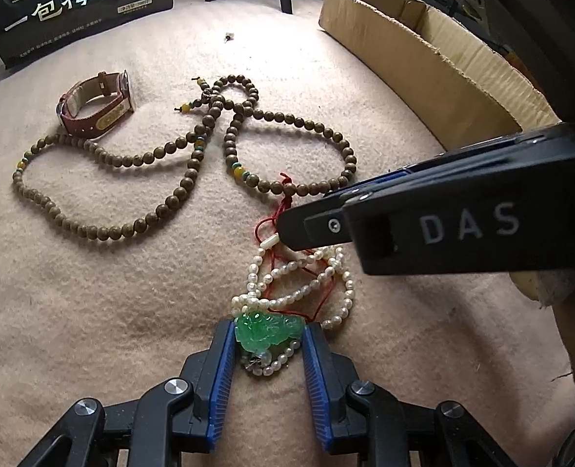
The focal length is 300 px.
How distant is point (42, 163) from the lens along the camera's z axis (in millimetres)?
143

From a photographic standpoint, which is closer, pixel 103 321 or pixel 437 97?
pixel 103 321

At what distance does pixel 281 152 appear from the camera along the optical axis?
17.2 cm

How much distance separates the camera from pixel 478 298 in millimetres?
148

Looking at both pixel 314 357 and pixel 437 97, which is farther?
pixel 437 97

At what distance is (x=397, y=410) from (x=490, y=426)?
10.9cm

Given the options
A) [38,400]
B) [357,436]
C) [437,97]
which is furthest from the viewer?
[437,97]

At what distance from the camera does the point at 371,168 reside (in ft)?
0.590

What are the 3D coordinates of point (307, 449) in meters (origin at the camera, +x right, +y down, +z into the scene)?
(0.010, 0.086, 0.098)

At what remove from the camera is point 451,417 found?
0.062 m

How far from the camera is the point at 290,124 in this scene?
179mm

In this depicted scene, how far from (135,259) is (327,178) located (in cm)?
11.0

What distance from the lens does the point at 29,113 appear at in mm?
165

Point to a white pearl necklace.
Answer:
(305, 282)

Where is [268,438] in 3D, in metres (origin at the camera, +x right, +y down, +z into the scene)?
(-0.006, 0.081, 0.099)

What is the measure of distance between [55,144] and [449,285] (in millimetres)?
261

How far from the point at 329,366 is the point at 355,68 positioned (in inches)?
10.04

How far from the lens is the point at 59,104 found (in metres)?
0.150

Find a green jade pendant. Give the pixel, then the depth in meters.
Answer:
(266, 331), 0.116 meters
